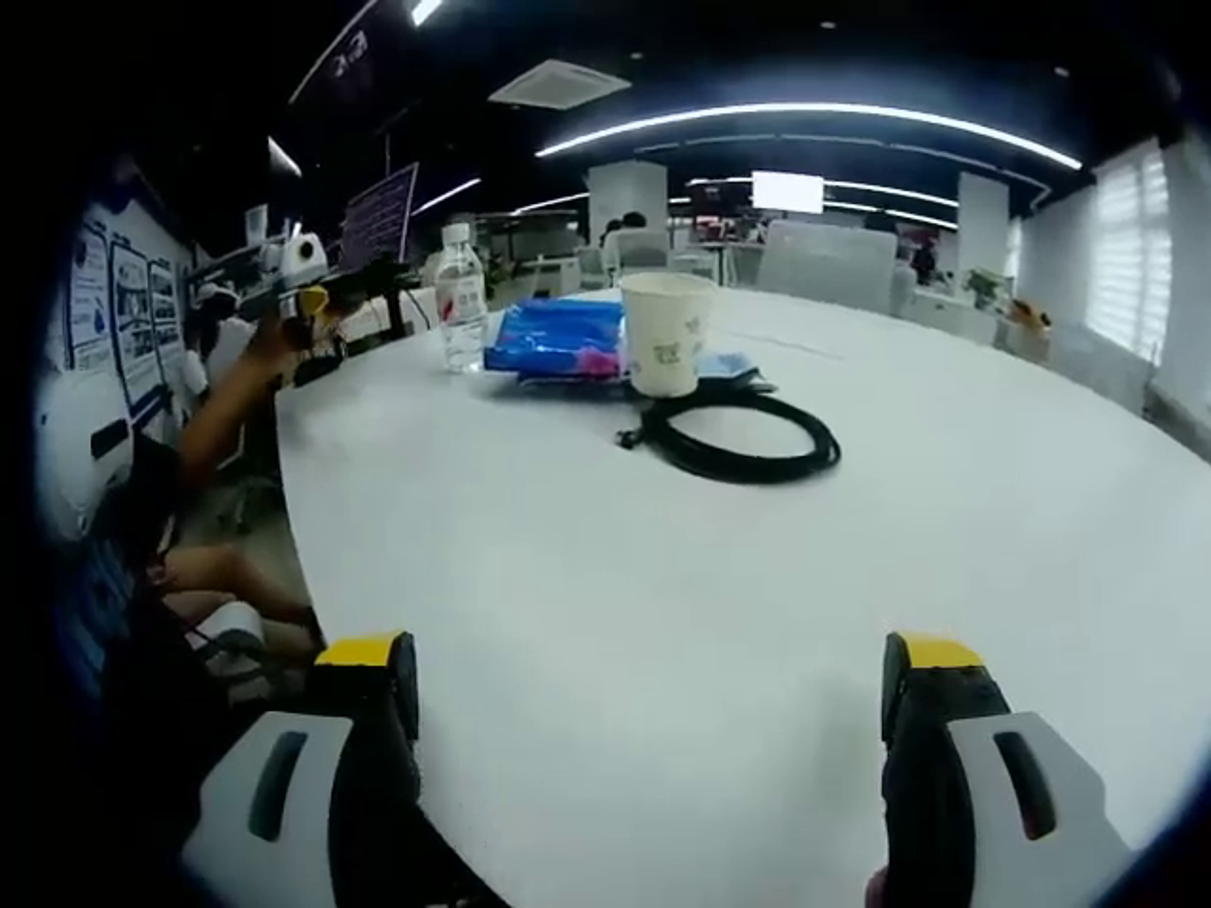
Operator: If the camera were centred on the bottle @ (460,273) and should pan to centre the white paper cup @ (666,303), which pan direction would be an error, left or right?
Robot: Left
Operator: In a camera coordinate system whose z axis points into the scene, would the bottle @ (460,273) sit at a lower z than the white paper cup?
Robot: No
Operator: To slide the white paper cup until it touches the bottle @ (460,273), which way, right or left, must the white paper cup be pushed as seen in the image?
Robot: Left
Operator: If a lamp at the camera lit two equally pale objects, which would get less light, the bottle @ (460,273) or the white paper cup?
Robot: The bottle
